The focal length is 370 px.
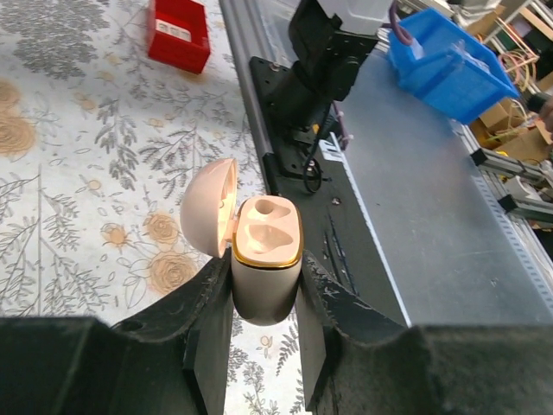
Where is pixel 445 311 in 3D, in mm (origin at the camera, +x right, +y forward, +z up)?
(200, 441, -124)

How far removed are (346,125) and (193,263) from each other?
13.63 inches

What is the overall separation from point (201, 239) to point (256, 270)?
0.020 m

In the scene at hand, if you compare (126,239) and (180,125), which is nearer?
(126,239)

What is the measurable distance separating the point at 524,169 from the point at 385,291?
0.620 m

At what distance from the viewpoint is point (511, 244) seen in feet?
2.083

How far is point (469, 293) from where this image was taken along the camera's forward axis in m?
0.487

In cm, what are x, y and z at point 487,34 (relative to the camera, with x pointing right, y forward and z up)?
(202.3, 358.1, 166.0)

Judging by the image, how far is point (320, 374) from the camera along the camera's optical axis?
75mm

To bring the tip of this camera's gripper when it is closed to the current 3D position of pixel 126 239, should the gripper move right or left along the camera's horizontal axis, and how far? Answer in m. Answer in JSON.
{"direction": "left", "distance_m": 0.112}

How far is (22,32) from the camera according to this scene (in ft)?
1.122

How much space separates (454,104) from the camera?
0.778 m

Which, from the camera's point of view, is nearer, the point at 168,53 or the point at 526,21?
the point at 168,53

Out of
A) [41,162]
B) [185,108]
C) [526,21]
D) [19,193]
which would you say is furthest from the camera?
[526,21]

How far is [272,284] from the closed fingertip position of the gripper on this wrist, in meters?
0.038

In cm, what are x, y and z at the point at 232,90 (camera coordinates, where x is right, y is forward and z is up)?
(-5.5, 46.4, 14.6)

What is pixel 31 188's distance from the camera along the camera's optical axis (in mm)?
270

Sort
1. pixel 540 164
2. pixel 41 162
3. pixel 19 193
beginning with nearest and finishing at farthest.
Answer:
pixel 19 193
pixel 41 162
pixel 540 164

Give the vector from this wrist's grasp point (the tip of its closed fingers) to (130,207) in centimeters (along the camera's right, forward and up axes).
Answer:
(-11.6, 15.6, 2.1)

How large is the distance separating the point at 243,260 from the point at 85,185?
0.236 meters

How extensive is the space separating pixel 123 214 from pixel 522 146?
346.0cm

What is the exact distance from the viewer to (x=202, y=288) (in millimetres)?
100

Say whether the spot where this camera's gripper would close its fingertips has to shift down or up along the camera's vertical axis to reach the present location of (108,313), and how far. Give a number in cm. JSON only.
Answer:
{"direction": "down", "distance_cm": 5.3}

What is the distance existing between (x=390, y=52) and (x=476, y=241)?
1.457ft

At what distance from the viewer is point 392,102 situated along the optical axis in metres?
0.696

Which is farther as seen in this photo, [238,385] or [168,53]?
[168,53]

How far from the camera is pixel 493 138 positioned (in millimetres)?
3142
